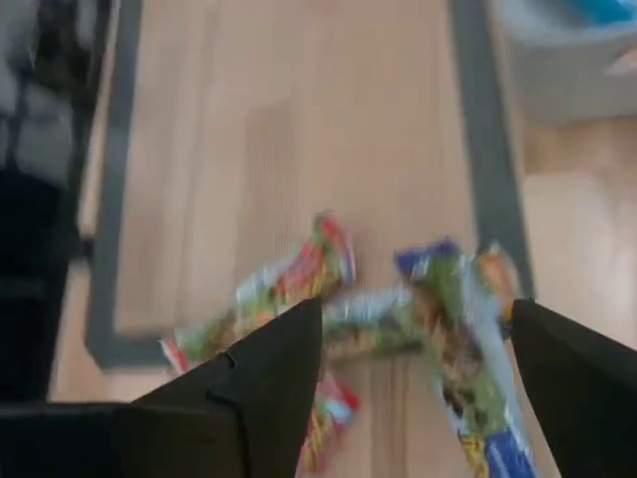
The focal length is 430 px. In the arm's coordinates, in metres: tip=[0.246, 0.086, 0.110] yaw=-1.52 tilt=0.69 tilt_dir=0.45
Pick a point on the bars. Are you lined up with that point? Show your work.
Bars: pixel (463, 367)
Going straight down, the gripper lands at: (462, 334)
Offset right in the image ≈ 0.000 m
Offset up in the image ≈ -0.015 m
Image right, in the arm's axes = (cos(yaw), sin(yaw)) = (cos(-1.52), sin(-1.52)) = (0.051, -0.999)
Image up, in the arm's axes = (-sin(yaw), cos(yaw)) = (0.999, 0.051)
Move = offset right · image right + offset up · image up = 0.000 · (0.051, -0.999) + (-0.015) · (0.999, 0.051) = (-0.015, -0.001) m
Target = tip + move = (0.246, 0.086) + (-0.015, -0.001) = (0.231, 0.085) m
Distance to move = √((-0.015)² + (-0.001)²) = 0.015 m
Lined up (within 0.02 m)? 0.015 < 0.02, so yes
